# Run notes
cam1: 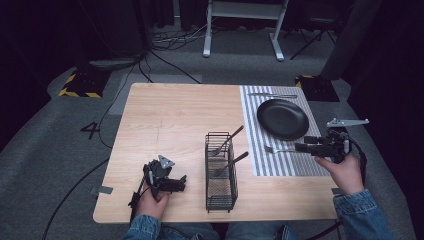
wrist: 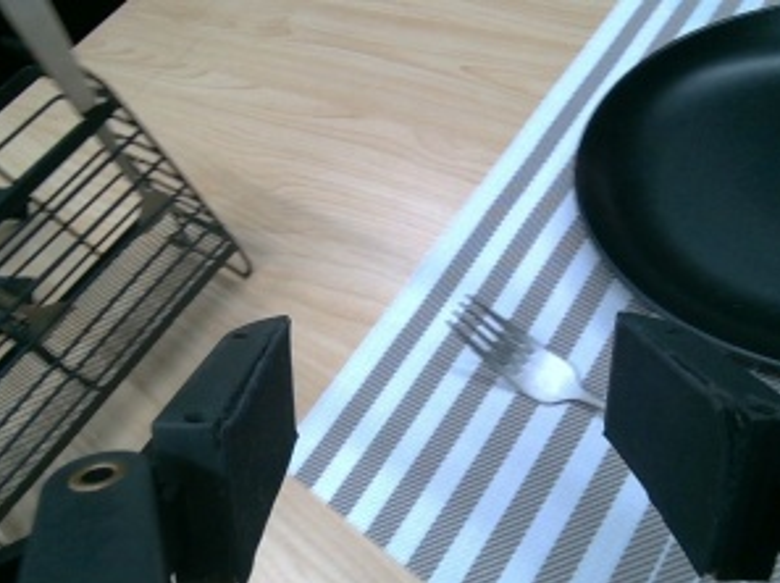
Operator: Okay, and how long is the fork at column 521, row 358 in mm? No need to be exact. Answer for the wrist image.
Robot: 77 mm
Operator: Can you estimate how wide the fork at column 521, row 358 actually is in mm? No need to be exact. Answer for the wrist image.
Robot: 23 mm
